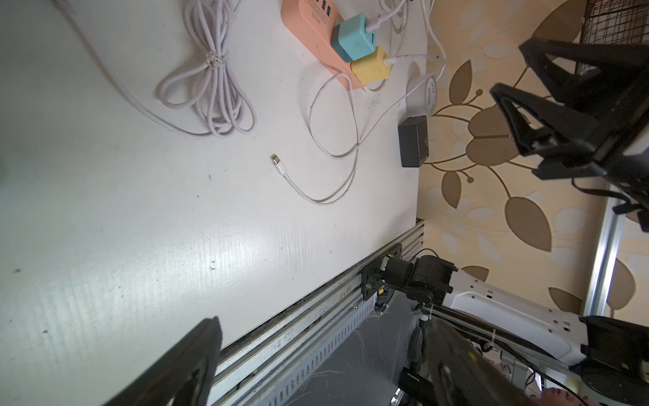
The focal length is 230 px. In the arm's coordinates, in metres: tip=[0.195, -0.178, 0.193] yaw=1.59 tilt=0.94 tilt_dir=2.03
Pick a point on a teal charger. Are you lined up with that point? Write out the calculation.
Teal charger: pixel (352, 43)
Going straight down, the gripper lands at: (171, 246)
Gap right in the picture ~ 0.190 m
Gap up in the picture ~ 0.212 m
Picture right, in the arm's axes = (cos(yaw), sin(yaw)) = (cos(1.59), sin(1.59)) = (-0.019, 1.000)
Picture up, in the arm's axes = (-sin(yaw), cos(yaw)) = (-1.000, -0.019)
Move = gap right * picture right + gap up * picture up = 0.190 * (-0.019, 1.000) + 0.212 * (-1.000, -0.019) = (-0.216, 0.186) m
Target = tip + move = (0.195, -0.178) + (-0.216, 0.186) = (-0.021, 0.008) m
Distance to move = sqrt((-0.216)**2 + 0.186**2) = 0.285 m
Lined up (within 0.02 m)? 0.285 >= 0.02, so no
